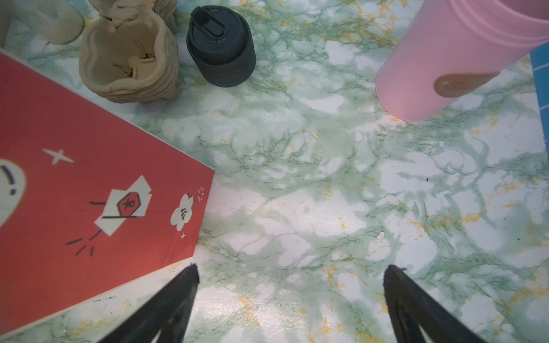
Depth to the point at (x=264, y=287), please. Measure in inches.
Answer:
9.4 inches
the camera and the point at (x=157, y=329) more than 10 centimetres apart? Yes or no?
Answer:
no
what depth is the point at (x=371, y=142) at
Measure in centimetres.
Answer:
27.8 centimetres
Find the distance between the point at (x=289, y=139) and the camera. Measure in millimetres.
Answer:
278 millimetres
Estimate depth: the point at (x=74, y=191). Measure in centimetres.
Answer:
10.0 centimetres
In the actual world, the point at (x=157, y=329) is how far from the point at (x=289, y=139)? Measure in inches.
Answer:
9.2 inches
